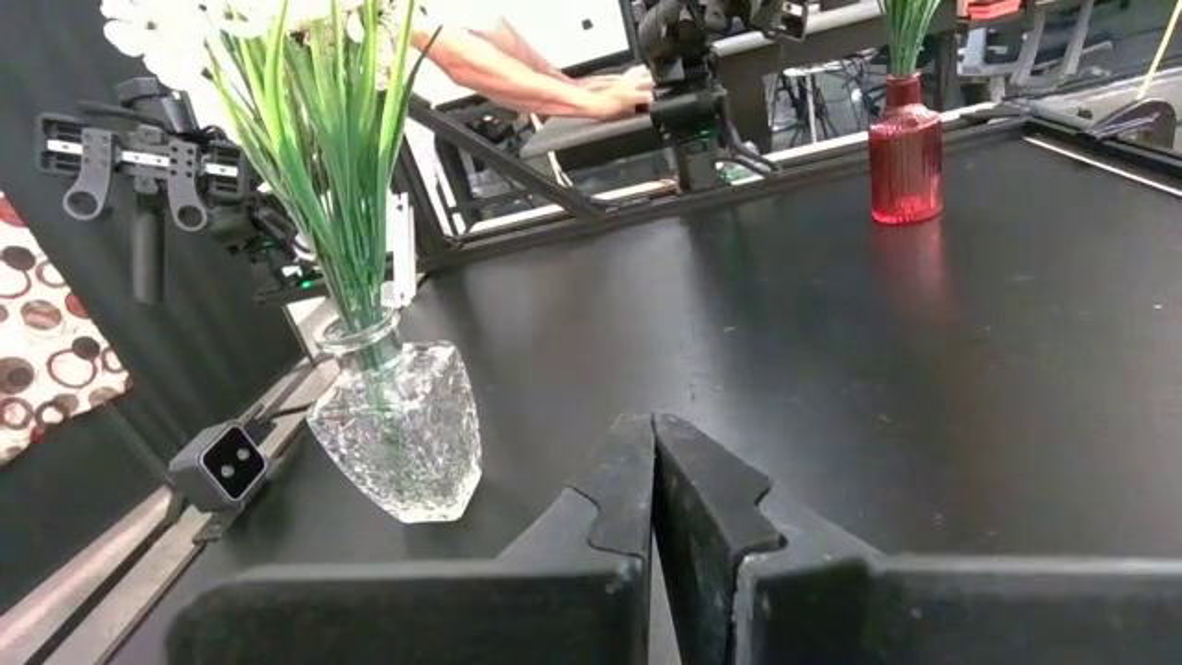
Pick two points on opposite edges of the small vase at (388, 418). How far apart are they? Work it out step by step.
Physical size ~ 8.7 cm
Endpoints: (311, 427), (475, 410)
Size in pixels = sqrt((475 - 311)**2 + (427 - 410)**2) = 165 px
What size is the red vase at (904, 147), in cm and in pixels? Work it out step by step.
Physical size ~ 12.3 cm
Endpoints: (904, 78), (904, 222)
Size in pixels = 222 - 78 = 144 px
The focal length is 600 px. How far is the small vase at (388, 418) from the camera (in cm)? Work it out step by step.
Depth = focal length * physical size / size in pixels = 600 * 8.7 / 165 = 31.6 cm
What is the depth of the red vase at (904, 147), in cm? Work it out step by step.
Depth = focal length * physical size / size in pixels = 600 * 12.3 / 144 = 51.2 cm
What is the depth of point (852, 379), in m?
0.368
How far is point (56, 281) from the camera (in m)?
1.857
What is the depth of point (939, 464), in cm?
29.1
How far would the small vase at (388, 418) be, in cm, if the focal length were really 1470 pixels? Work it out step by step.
Depth = focal length * physical size / size in pixels = 1470 * 8.7 / 165 = 77.5 cm
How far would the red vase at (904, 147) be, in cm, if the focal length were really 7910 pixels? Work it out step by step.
Depth = focal length * physical size / size in pixels = 7910 * 12.3 / 144 = 675.6 cm
